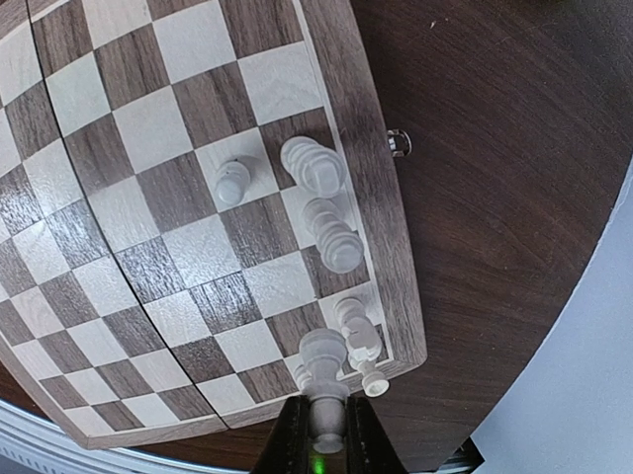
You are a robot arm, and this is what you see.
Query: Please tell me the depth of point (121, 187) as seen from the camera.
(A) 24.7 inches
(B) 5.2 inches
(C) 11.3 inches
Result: (B) 5.2 inches
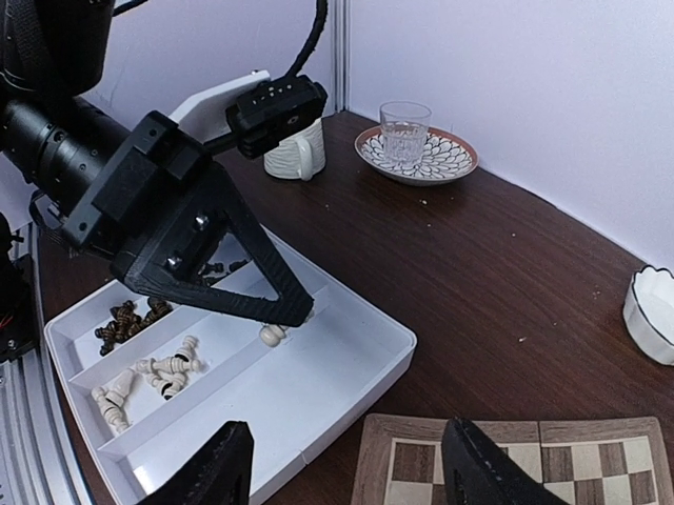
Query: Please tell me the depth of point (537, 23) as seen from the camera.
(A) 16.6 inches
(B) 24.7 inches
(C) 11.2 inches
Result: (A) 16.6 inches
